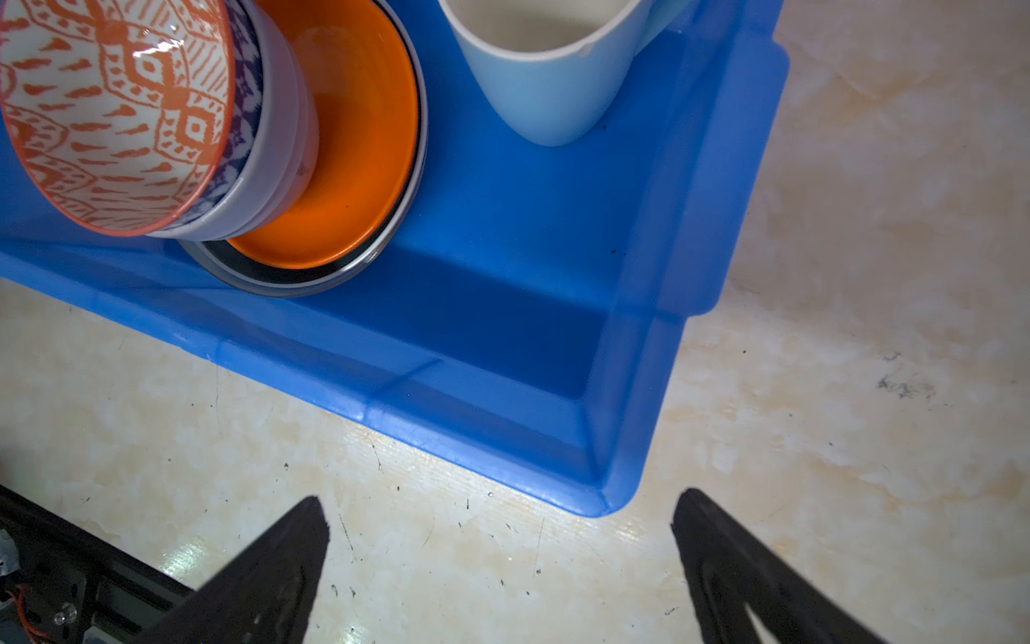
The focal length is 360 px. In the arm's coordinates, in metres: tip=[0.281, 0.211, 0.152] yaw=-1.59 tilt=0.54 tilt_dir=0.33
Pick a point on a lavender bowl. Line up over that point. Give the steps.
Lavender bowl: pixel (273, 166)
Spot straight below the gripper: (521, 450)
Error right in the image ≈ -0.111 m
Error up in the image ≈ 0.112 m
Image right, in the arm's axes = (cos(yaw), sin(yaw)) = (cos(-1.59), sin(-1.59)) = (-0.019, -1.000)
Image up, in the arm's axes = (-sin(yaw), cos(yaw)) = (1.000, -0.019)
Move = error right * image right + error up * image up = -0.111 * (-0.019, -1.000) + 0.112 * (1.000, -0.019) = (0.114, 0.109) m
New position = tip + move = (0.281, 0.211) + (0.114, 0.109) = (0.395, 0.320) m
Length of the move = sqrt(0.114^2 + 0.109^2) = 0.158 m
Lined up before moving (within 0.02 m)? 0.158 >= 0.02, so no
